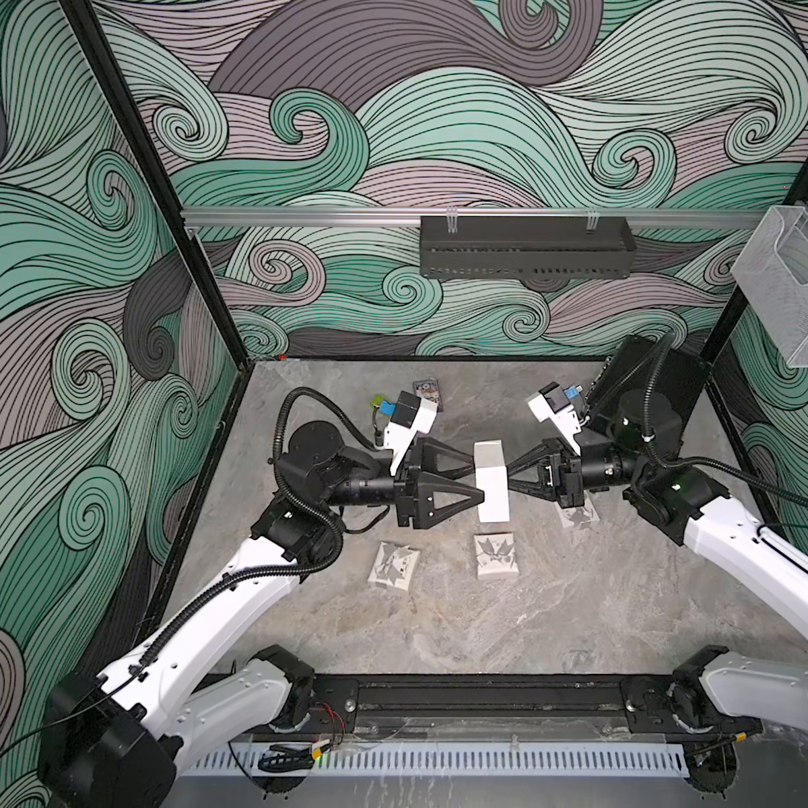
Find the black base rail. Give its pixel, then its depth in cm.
(361, 706), 75.9 cm
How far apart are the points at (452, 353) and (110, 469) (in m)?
0.769
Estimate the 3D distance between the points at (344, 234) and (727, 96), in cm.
74.5
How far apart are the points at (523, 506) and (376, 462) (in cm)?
47.3
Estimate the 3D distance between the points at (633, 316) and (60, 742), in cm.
119.1
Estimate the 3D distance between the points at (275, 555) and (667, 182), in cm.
93.2
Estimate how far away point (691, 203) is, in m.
0.967
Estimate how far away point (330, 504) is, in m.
0.552
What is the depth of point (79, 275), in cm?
74.0
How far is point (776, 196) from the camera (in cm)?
96.1
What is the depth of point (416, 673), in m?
0.783
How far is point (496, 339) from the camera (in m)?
1.233
